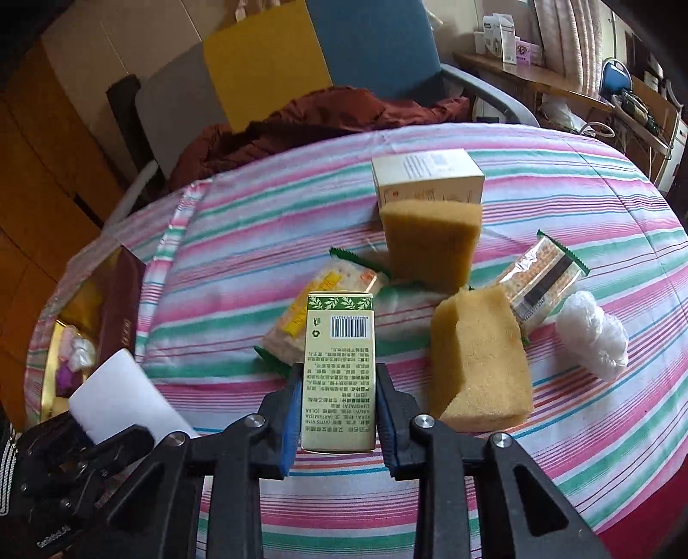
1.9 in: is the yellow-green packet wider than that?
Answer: nope
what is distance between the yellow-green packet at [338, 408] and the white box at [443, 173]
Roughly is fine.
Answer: 8 in
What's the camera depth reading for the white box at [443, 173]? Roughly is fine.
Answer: 8 in
